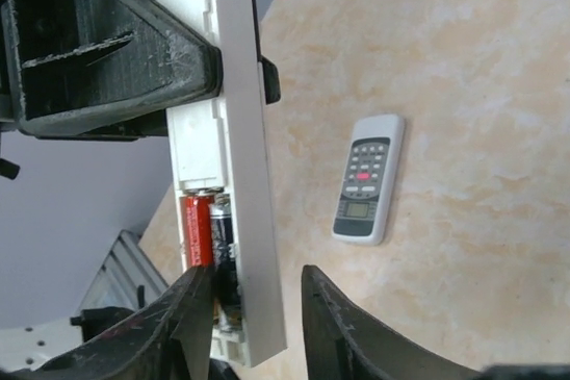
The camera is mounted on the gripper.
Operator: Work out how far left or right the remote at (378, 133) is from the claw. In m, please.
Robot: 0.116m to the right.
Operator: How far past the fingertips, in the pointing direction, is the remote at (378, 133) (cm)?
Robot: About 27.0cm.
